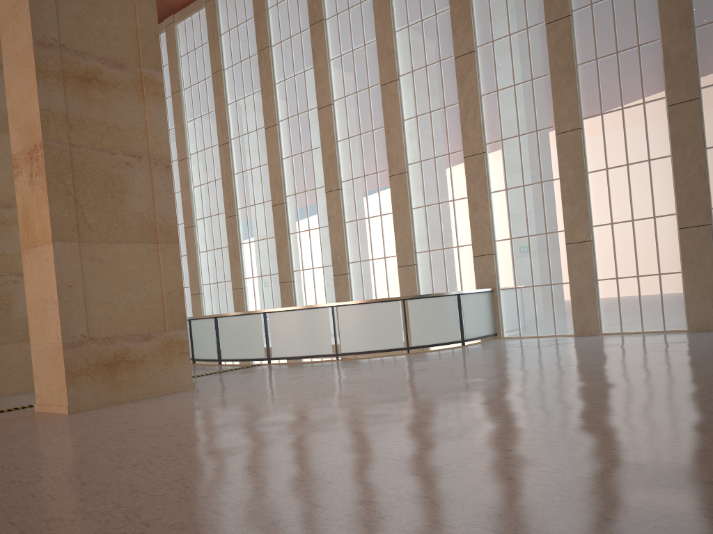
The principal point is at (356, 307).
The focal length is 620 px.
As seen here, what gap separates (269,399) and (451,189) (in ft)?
42.6

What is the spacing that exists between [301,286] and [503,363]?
14594mm

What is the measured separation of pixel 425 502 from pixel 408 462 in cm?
130

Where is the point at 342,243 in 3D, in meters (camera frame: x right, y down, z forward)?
(-0.59, -2.66, 25.40)

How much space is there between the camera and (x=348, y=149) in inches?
987

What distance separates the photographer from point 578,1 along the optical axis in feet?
62.3

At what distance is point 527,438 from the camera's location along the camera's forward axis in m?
6.90

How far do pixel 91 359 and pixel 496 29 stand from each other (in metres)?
16.6

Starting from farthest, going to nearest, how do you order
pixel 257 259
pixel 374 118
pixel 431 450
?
pixel 257 259
pixel 374 118
pixel 431 450

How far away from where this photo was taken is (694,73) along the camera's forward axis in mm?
17024

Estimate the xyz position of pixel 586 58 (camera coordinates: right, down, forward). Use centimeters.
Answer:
(708, -768, 1895)

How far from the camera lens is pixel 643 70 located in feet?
58.9

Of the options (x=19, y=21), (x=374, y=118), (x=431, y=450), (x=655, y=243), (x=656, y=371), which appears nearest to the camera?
(x=431, y=450)

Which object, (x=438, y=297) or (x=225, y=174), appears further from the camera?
(x=225, y=174)

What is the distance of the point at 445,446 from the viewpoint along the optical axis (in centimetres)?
690

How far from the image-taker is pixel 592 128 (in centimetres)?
1896

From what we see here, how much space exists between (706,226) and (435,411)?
40.4 ft

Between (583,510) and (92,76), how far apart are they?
13.3 metres

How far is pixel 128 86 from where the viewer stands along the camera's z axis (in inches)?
555

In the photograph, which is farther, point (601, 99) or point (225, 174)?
point (225, 174)

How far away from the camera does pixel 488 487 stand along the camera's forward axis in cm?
529

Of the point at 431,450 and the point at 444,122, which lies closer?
the point at 431,450

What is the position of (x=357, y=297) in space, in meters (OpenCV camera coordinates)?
(0.04, -0.41, 25.28)
